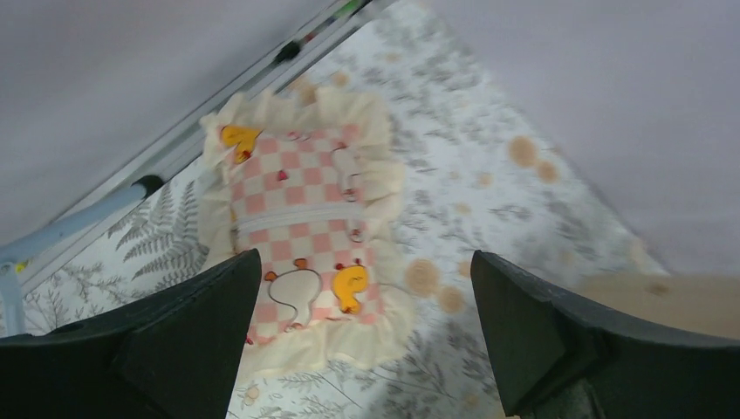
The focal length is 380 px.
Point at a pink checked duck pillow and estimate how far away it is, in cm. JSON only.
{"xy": [294, 169], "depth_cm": 31.4}
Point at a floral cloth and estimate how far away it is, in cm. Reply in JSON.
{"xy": [499, 200], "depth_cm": 43.3}
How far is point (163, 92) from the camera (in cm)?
33.1
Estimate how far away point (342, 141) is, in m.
0.350
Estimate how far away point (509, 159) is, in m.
0.445
